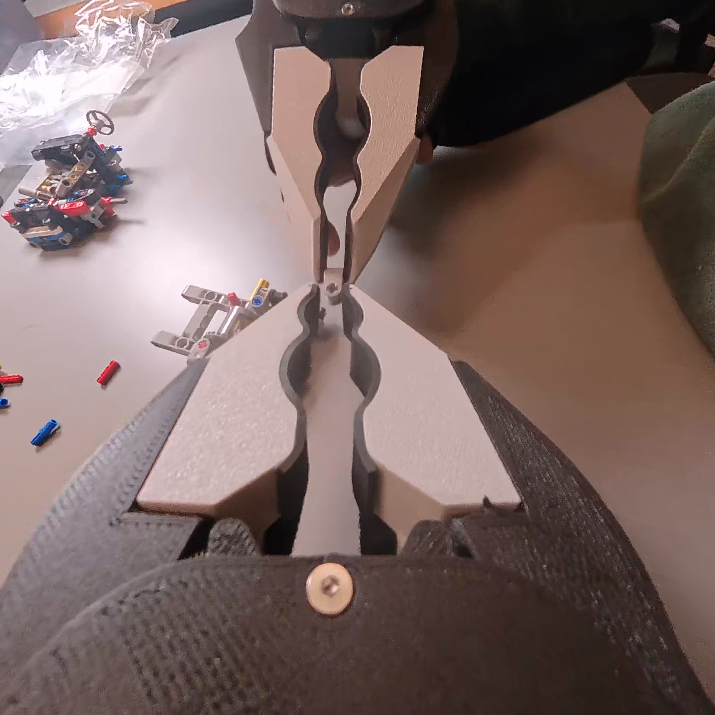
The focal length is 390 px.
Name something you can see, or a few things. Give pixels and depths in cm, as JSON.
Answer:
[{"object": "partly built car chassis", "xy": [72, 188], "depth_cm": 30.2}]

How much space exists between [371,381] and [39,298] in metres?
0.312

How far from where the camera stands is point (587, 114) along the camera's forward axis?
10.26 inches

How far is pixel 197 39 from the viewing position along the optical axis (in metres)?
0.484

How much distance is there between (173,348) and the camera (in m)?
0.203

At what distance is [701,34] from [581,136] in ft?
2.328

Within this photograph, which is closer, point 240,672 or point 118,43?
point 240,672

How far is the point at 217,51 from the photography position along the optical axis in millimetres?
448

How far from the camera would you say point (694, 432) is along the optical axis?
0.536ft

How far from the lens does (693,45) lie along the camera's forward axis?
0.632 metres

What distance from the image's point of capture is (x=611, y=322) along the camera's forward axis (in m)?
0.190

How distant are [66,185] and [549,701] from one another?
39.9cm

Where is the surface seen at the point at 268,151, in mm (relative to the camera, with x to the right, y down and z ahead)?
(-39, -90, 155)

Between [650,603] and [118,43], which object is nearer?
[650,603]

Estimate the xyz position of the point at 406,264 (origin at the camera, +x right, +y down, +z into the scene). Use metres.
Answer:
(0.028, -0.058, 0.229)

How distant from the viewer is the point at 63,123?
39.0cm

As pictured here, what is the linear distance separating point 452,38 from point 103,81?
45.3 cm

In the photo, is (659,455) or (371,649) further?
(659,455)
